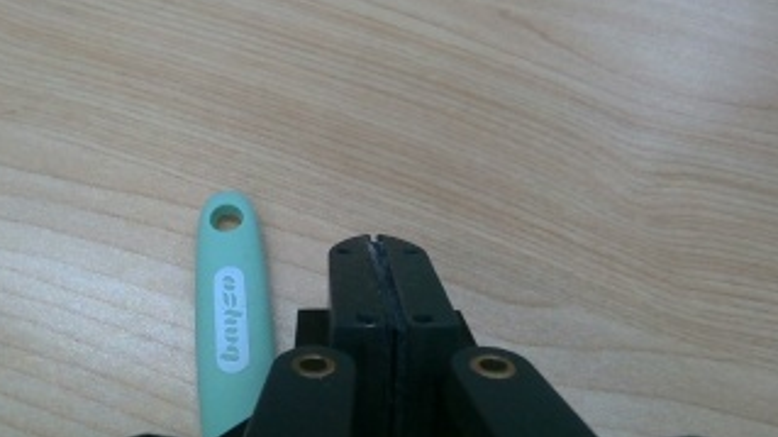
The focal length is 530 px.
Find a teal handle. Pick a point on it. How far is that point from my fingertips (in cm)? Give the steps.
Where the fingertips would meet: at (370, 277), depth ≈ 11.2 cm
Teal handle: at (232, 306), depth ≈ 12.0 cm
Forward = object depth - fingertip depth = 12.0 - 11.2 = 0.8 cm
Right of the fingertips ≈ -3.0 cm
Down from the fingertips ≈ 0.7 cm
Distance = √(forward² + right² + down²) = √(0.8² + (-3.0)² + 0.7²) = 3.2 cm
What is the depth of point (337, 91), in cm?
15.7
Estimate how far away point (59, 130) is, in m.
0.15
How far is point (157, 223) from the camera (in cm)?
13.7
